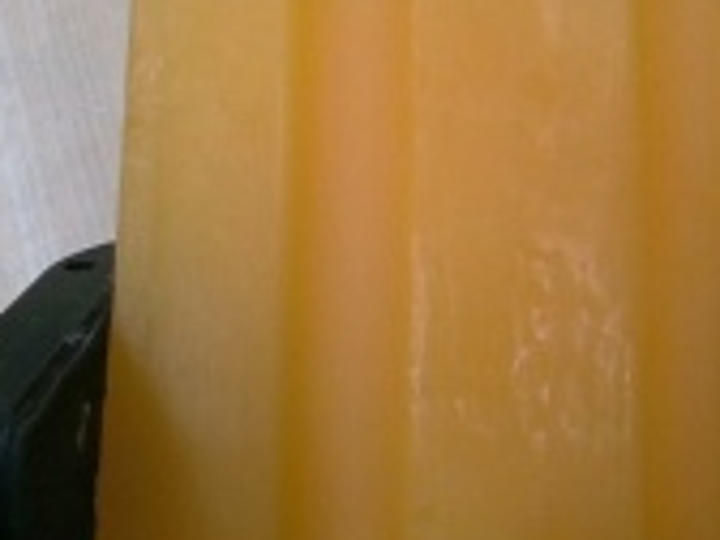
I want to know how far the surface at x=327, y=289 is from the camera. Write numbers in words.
seventy-five millimetres
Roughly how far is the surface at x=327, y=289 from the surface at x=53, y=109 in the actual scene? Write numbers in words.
one hundred thirty-seven millimetres
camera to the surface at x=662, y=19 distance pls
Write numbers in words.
seventy-seven millimetres
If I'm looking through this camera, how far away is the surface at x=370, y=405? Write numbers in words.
seventy-four millimetres
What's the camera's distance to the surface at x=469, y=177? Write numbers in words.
seventy-four millimetres
